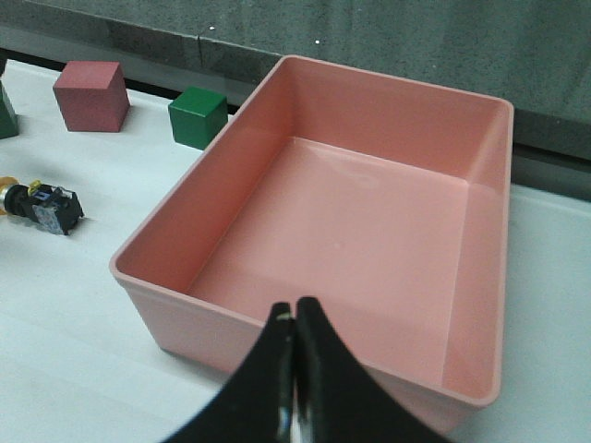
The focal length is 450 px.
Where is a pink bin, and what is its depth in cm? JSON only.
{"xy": [352, 189], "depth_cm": 49.4}
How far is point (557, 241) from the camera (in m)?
0.458
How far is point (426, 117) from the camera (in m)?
0.480
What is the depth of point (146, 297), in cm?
29.0
